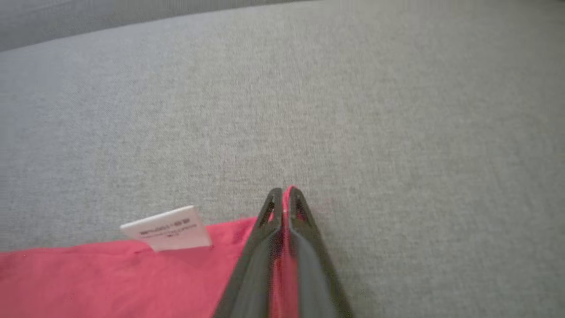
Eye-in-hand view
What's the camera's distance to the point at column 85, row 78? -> 16.3 centimetres
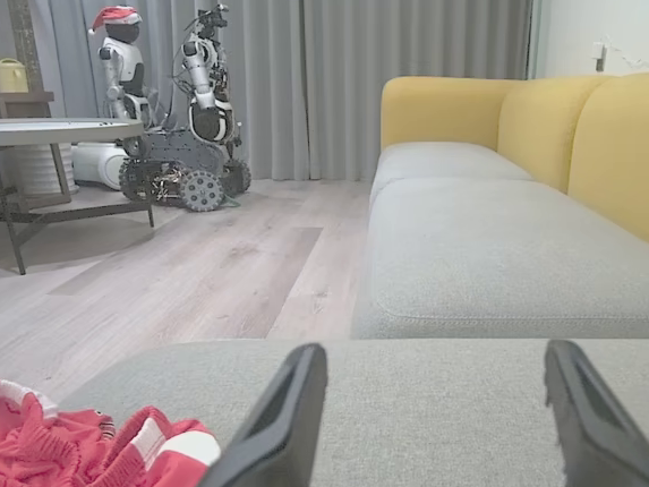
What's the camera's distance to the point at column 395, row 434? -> 37.8 centimetres
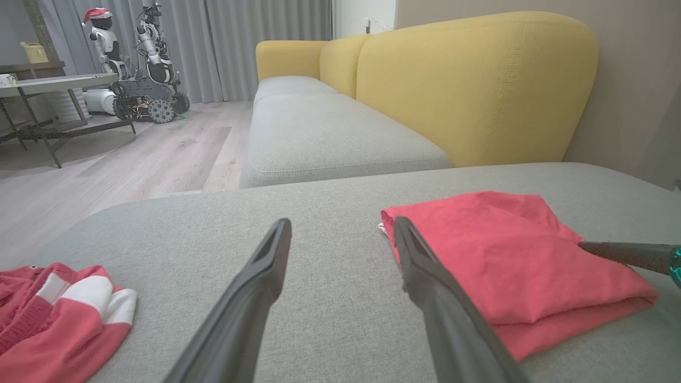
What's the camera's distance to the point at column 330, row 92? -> 152.7 centimetres
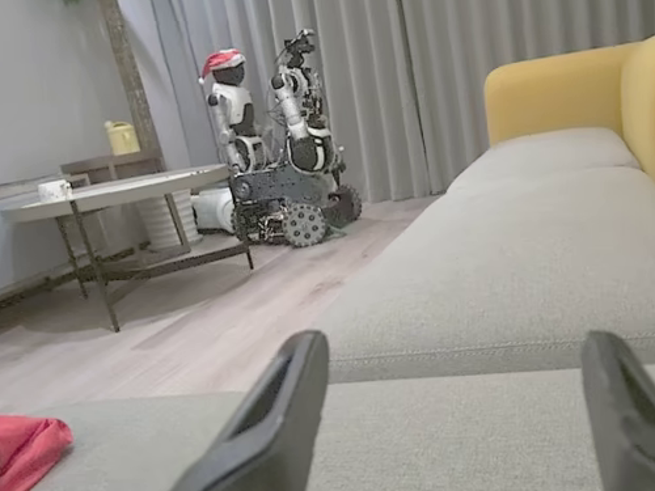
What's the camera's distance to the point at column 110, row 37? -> 365.7 centimetres
